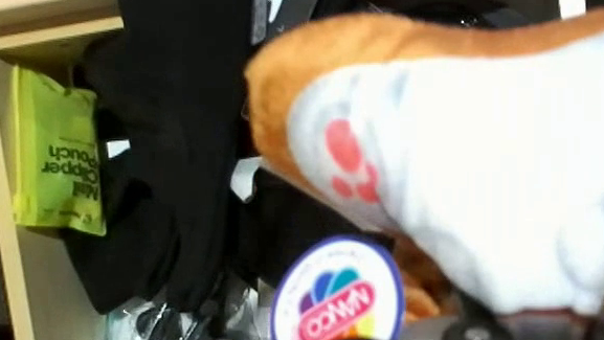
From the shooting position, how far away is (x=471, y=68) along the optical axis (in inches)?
5.33

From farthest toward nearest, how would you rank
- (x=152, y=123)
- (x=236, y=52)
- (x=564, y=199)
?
1. (x=152, y=123)
2. (x=236, y=52)
3. (x=564, y=199)

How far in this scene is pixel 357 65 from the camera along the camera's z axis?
143 millimetres

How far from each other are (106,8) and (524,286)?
33.1cm

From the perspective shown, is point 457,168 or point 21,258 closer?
point 457,168

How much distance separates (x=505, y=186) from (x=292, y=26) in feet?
0.724

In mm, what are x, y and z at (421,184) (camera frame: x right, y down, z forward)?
(21, 3, 134)

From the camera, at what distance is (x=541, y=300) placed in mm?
128

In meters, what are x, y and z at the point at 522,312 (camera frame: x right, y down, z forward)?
(0.038, 0.025, 0.128)

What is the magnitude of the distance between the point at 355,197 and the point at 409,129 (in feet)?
0.064

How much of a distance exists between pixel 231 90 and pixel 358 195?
21.7cm

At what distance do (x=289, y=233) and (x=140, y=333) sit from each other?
5.74 inches

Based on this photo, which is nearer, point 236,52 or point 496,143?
point 496,143

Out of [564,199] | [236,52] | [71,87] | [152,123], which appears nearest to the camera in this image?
[564,199]

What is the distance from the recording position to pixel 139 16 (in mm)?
376

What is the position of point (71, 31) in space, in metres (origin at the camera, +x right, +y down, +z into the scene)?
(-0.121, -0.072, 0.427)

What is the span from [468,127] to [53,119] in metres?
0.379

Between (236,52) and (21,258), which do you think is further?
(21,258)

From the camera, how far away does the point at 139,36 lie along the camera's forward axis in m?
0.381

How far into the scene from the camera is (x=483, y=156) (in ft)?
0.428

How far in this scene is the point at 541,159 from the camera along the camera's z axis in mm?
128

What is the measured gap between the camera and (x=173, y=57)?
0.371 m

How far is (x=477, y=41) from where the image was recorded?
0.140 m
